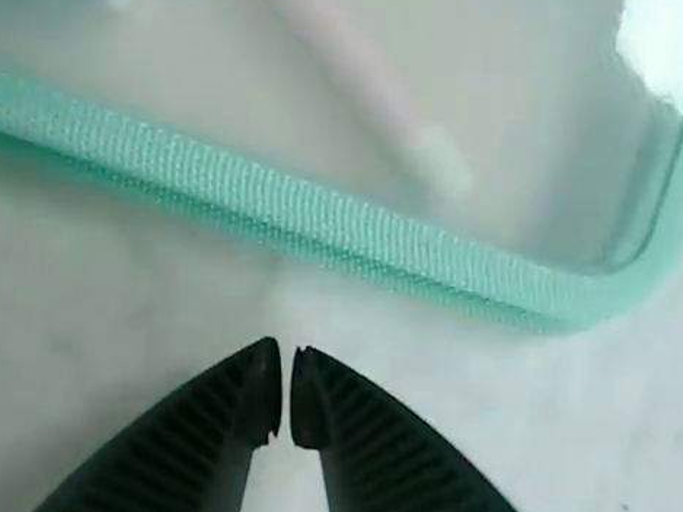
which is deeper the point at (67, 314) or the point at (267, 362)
the point at (67, 314)

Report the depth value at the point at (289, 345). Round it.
16 cm

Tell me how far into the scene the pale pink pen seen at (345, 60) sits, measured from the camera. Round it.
16 cm

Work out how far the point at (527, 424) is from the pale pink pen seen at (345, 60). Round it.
10 cm

